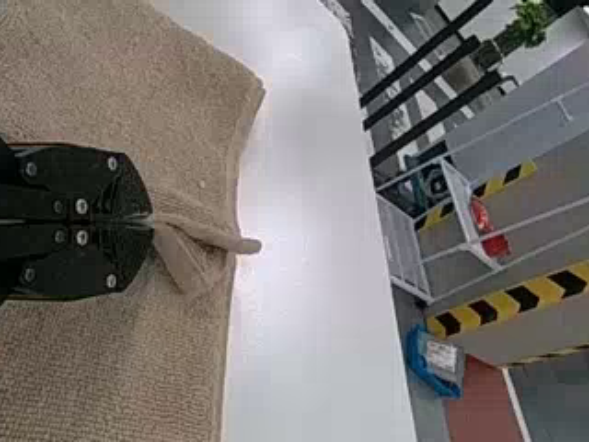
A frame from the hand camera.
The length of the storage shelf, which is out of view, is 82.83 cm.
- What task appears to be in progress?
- The gripper appears to be manipulating a cloth, possibly to fold or move it.
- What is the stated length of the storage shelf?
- The stated length of the storage shelf is 82.83 cm.
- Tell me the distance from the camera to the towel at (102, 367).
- 184 millimetres.
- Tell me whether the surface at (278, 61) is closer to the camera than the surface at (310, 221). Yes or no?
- No.
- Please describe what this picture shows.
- A black gripper pinches a brown cloth lying on a white surface, with a cart, yellow-and-black striped tape and a green plant visible in the background.
